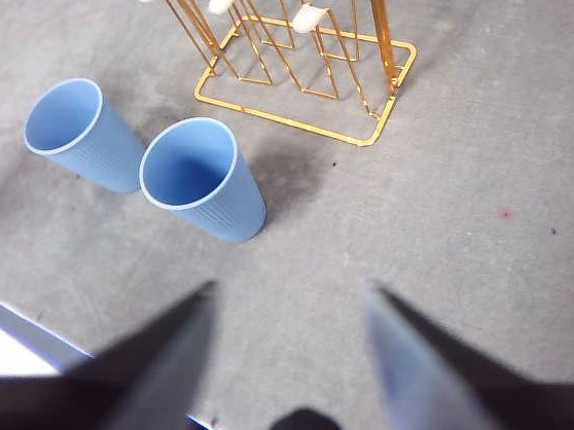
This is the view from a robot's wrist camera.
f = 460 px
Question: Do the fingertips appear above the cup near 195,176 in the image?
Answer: No.

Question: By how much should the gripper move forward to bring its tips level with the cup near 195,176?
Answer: Measured along the approach axis, the fingertips are short of the cup near 195,176 by 28.4 cm.

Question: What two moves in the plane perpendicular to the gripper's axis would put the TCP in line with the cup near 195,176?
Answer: In the gripper frame, pointing the fingers straight at the cup near 195,176 calls for a shift of 9.3 cm to the left and 5.8 cm down.

